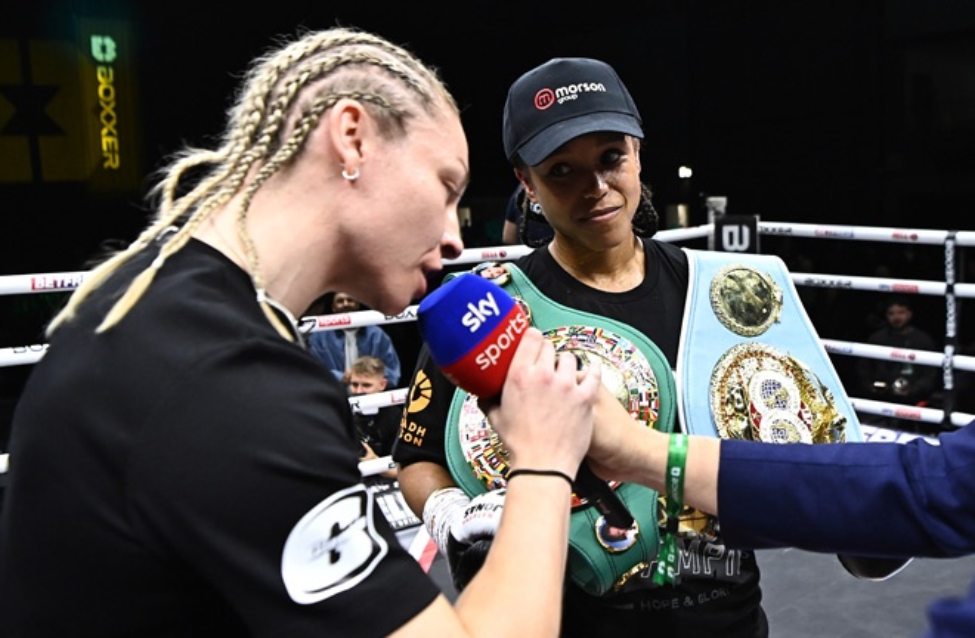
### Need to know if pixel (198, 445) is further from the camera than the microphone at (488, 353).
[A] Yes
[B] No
B

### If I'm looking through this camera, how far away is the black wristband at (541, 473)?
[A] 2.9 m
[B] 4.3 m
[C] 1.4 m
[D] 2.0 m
C

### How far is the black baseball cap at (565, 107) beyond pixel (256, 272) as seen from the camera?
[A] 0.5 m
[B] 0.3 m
A

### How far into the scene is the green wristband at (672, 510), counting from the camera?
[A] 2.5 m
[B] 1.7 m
B

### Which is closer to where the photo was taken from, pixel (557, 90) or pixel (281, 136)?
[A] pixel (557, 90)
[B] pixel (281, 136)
B

